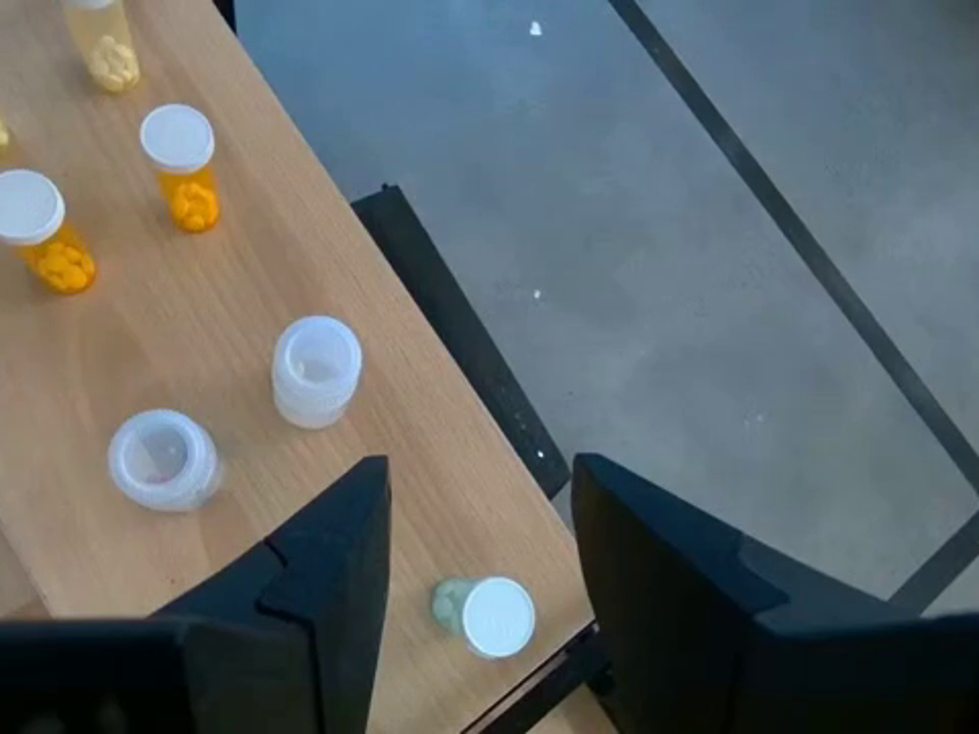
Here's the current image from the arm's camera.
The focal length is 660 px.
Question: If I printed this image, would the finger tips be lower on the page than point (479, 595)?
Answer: no

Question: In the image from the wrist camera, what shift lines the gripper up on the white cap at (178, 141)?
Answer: left by 10.9 cm, up by 4.9 cm

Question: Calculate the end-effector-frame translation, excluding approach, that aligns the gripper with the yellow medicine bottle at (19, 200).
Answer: left by 15.5 cm, up by 3.0 cm

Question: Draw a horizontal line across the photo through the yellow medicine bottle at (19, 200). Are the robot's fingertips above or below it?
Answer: below

